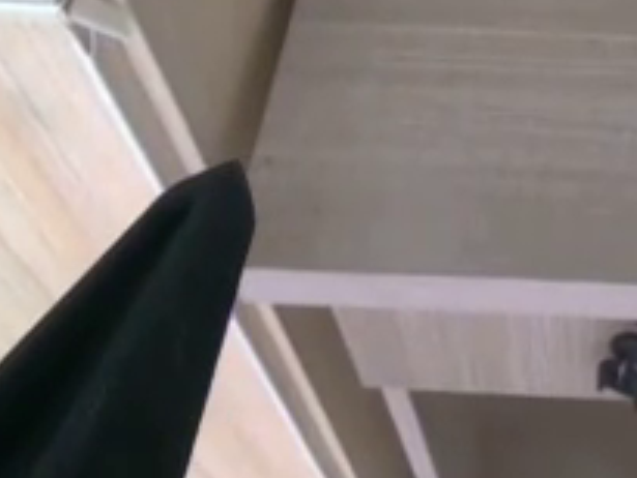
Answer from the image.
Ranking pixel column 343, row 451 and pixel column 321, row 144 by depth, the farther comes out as pixel column 343, row 451.
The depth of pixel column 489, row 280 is 0.401 meters.
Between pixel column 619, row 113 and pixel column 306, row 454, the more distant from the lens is pixel column 306, row 454.
